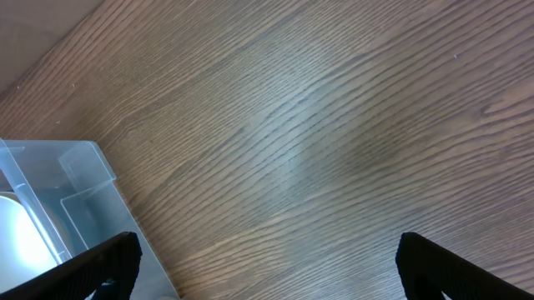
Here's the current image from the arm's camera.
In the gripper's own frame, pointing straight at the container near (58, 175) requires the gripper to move down.
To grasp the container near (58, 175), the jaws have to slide left.
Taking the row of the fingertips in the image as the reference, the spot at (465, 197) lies above it.
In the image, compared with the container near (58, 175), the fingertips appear lower.
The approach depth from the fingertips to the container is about 9.2 inches.
